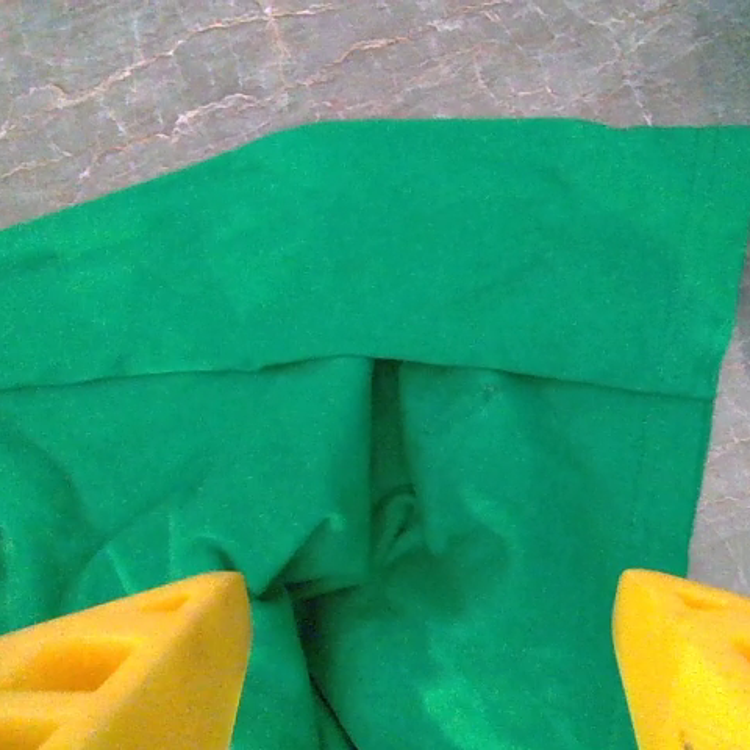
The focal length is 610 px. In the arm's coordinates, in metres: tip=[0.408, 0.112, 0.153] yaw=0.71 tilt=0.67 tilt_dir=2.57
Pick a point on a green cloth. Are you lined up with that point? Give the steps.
Green cloth: pixel (382, 367)
Going straight down, the gripper lands at: (503, 537)
Error right in the picture ≈ -0.047 m
Error up in the picture ≈ 0.062 m
Picture right, in the arm's axes = (cos(yaw), sin(yaw)) = (cos(0.71), sin(0.71)) = (0.758, 0.652)
Picture up, in the arm's axes = (-sin(yaw), cos(yaw)) = (-0.652, 0.758)
Move = error right × picture right + error up × picture up = -0.047 × (0.758, 0.652) + 0.062 × (-0.652, 0.758) = (-0.076, 0.016) m
Target = tip + move = (0.408, 0.112) + (-0.076, 0.016) = (0.332, 0.128) m
Length of the move = √((-0.076)² + 0.016²) = 0.078 m
Lined up (within 0.02 m)? 0.078 ≥ 0.02, so no
